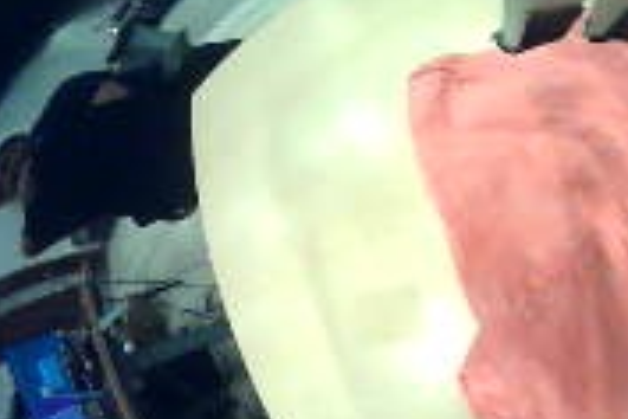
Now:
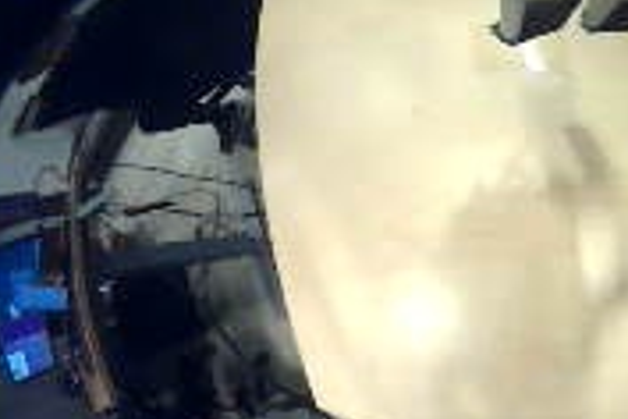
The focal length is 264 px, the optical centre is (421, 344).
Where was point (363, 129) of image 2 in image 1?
[305, 377]
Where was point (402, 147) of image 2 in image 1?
[330, 394]
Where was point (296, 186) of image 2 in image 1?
[277, 400]
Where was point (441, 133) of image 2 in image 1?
[349, 389]
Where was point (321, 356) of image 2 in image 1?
out of view
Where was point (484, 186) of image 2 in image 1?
out of view
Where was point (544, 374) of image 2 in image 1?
out of view
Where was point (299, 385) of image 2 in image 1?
out of view
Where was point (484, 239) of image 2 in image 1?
out of view
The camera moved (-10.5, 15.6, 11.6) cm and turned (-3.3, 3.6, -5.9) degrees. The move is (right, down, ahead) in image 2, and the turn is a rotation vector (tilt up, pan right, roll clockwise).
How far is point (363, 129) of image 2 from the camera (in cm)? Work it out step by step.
Match in image 1: (305, 377)
Lens distortion: too large to triangulate
Depth by eye ≈ 15.0 cm
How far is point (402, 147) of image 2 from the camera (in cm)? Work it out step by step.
Match in image 1: (330, 394)
Lens distortion: too large to triangulate
Depth by eye ≈ 14.9 cm
